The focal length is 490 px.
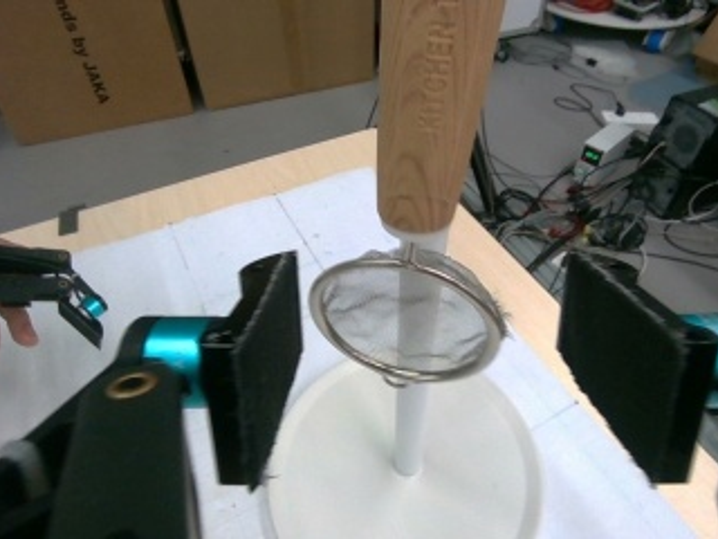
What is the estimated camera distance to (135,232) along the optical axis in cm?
59.8

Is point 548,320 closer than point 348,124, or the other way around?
point 548,320

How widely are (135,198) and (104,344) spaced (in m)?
0.245

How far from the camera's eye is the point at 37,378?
1.457 ft

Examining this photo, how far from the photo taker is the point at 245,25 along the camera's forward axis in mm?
1765

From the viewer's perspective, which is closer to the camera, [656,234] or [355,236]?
[355,236]

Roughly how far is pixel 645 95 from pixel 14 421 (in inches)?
93.31

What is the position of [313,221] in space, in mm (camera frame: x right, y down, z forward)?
(-53, -57, 580)

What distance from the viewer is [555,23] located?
7.862 ft

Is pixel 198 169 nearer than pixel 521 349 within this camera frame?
No

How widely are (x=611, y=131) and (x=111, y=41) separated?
1.701m

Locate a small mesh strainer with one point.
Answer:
[407, 322]

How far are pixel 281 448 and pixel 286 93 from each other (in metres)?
1.857

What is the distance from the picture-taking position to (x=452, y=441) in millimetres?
383

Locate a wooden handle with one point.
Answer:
(434,106)

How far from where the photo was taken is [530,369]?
1.440ft

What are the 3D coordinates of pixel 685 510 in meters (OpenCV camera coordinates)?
(0.246, 0.182, 0.354)

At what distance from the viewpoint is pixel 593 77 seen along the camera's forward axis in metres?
2.128

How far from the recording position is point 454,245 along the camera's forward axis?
56.5cm
